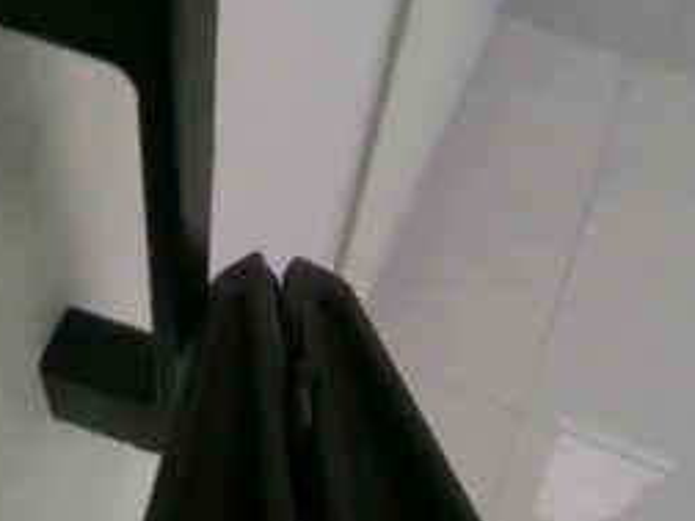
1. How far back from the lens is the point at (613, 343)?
84.5 cm.
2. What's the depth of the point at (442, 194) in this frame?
92.8 cm.
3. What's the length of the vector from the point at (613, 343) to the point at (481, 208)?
18.3 cm.
